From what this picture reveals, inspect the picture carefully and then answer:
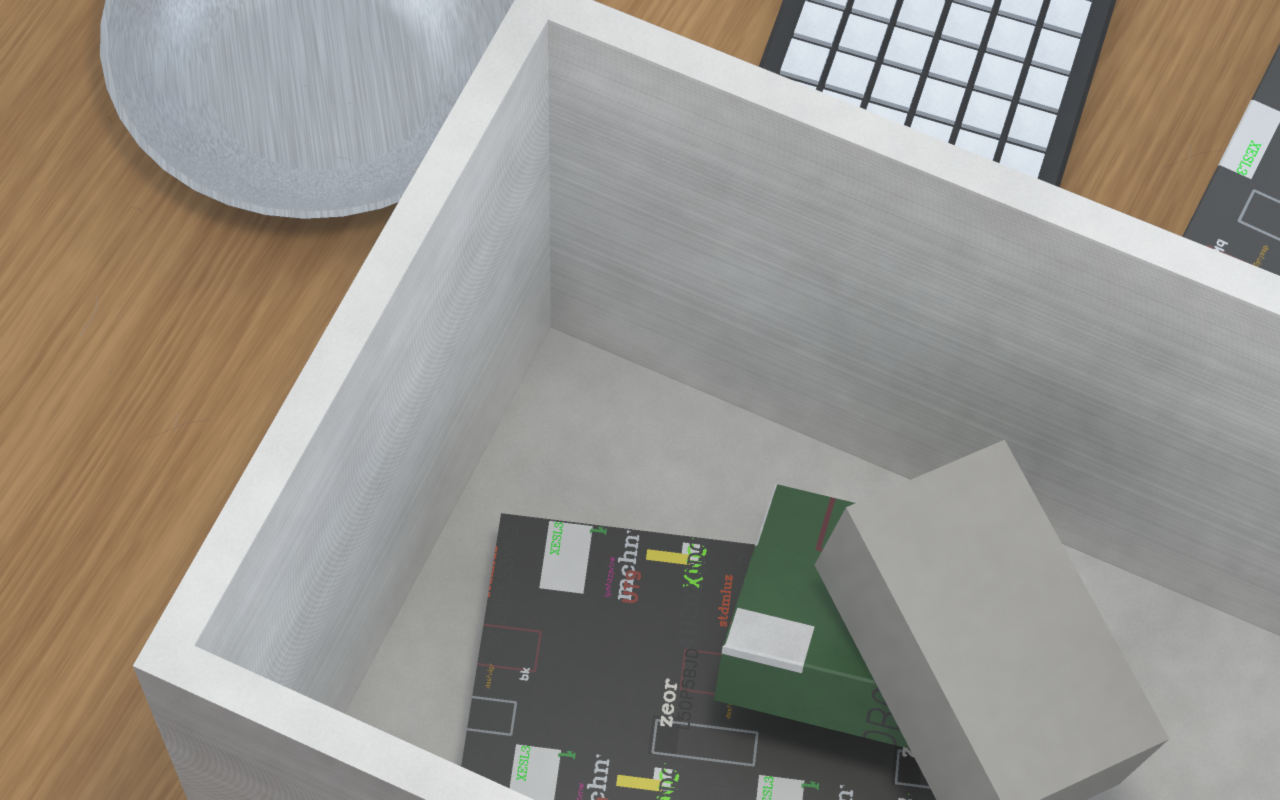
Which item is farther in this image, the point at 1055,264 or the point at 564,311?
the point at 564,311

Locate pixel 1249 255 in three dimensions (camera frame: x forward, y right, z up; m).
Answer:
(1.046, 0.230, 0.054)

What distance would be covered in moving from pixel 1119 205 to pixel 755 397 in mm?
178

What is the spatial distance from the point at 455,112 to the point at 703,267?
0.146 meters

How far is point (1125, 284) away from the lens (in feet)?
2.853

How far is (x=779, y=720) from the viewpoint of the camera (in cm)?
98.5

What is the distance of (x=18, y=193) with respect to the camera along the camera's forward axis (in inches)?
43.47

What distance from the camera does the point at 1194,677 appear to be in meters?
1.025

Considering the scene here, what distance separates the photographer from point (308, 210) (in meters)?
1.074

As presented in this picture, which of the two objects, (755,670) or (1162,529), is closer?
(755,670)

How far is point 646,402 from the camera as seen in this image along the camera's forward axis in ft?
3.504

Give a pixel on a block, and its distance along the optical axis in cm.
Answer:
[986,637], 87.6 cm

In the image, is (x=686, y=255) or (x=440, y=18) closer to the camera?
(x=686, y=255)

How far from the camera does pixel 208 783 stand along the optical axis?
87.1 centimetres

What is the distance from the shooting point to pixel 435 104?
1121mm

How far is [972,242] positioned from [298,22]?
365 millimetres

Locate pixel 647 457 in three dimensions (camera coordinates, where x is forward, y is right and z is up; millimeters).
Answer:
(1058, 3, -22)

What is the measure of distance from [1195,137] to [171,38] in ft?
1.370
